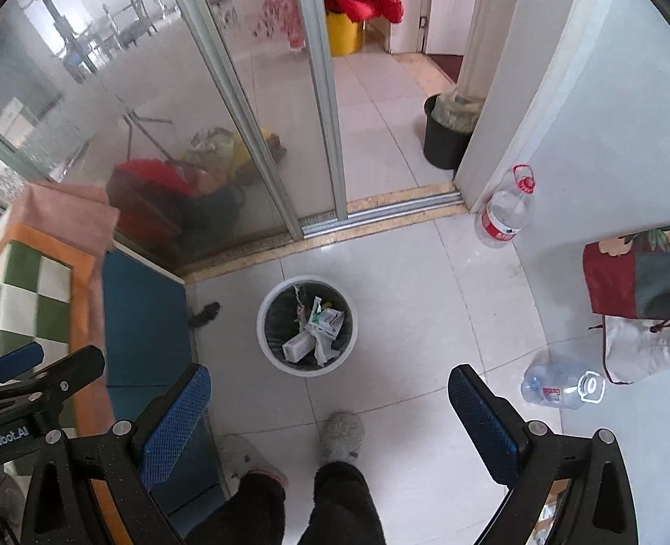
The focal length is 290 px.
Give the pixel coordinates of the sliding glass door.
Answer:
(248,123)

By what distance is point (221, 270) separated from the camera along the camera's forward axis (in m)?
1.03

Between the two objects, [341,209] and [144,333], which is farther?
[341,209]

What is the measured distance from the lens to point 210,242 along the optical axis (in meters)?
0.93

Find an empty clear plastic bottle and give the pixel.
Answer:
[563, 389]

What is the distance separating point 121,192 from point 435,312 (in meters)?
1.01

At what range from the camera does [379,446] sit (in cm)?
78.9

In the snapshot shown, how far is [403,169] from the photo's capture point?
1115 millimetres

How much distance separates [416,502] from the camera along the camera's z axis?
2.312 ft

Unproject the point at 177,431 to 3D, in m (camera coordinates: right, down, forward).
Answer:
(-0.052, 0.052, 0.074)

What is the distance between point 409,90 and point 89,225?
5.081ft

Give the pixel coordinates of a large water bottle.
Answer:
(505,215)

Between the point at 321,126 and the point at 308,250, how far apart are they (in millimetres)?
491

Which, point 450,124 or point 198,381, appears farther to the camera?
point 450,124

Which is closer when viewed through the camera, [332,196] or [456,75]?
[332,196]

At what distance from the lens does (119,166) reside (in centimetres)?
48.9

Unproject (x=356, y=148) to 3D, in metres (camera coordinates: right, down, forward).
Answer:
(0.095, -0.544, 1.171)

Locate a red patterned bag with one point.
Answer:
[641, 280]

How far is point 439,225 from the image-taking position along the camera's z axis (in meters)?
1.02

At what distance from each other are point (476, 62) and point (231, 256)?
3.954 feet

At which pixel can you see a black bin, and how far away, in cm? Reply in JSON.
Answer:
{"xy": [445, 139], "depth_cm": 92.9}

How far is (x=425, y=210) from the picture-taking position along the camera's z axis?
1044mm
